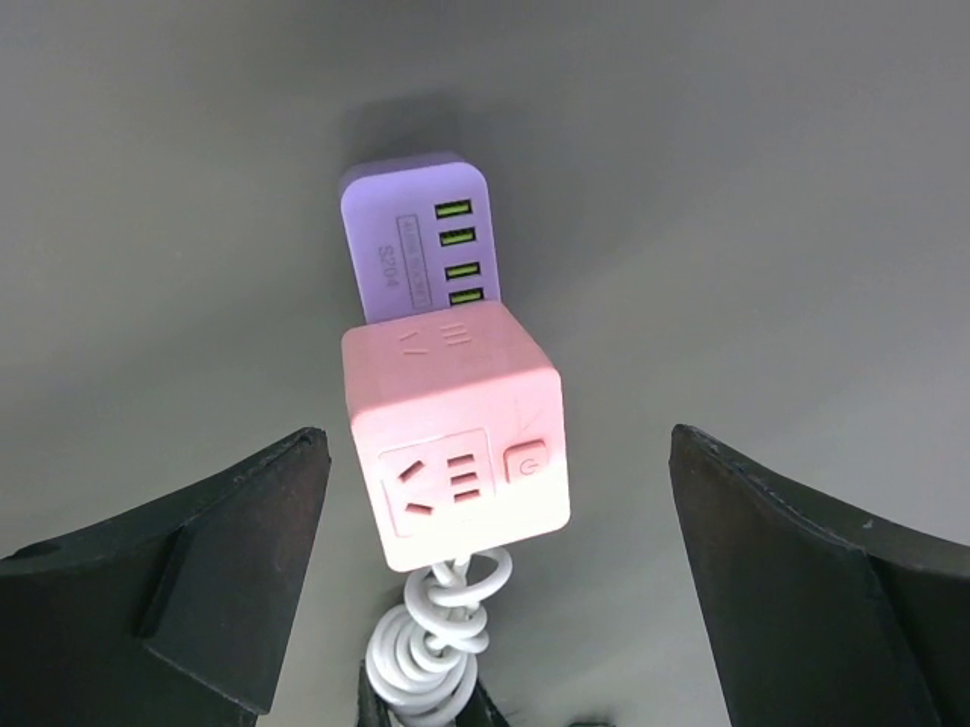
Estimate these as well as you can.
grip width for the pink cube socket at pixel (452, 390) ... 2.2 in
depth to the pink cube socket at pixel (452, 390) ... 6.0 in
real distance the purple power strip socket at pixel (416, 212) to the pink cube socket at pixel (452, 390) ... 2.4 in
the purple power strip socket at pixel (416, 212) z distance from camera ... 7.1 in
